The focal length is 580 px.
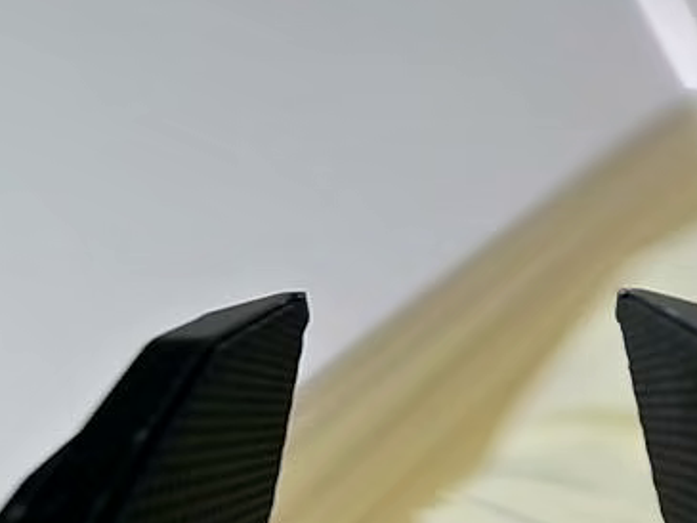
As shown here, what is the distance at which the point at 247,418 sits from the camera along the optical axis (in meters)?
0.082

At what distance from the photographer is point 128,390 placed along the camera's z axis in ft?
0.227

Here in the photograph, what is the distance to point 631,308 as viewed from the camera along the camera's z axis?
0.297 feet

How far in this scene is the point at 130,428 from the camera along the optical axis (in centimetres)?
6.4

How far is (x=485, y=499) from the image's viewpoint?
0.986 ft

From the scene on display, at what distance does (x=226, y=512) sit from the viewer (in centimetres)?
7.7

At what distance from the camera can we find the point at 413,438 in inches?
16.50

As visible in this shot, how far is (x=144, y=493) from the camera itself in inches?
2.40

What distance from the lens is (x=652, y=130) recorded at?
81.9cm
